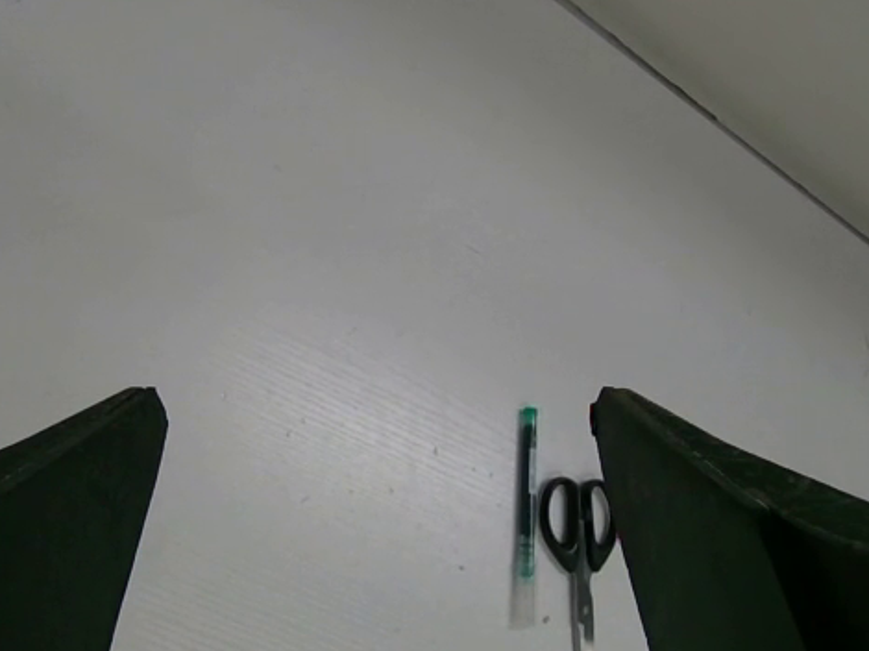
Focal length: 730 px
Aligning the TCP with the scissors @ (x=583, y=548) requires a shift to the right.
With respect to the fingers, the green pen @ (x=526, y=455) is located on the right.
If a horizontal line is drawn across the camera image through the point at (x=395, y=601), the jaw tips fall above it.
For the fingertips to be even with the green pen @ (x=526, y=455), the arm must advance 6 in.
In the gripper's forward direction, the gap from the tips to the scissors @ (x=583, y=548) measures 4 in.
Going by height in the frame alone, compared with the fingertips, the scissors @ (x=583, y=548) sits lower.
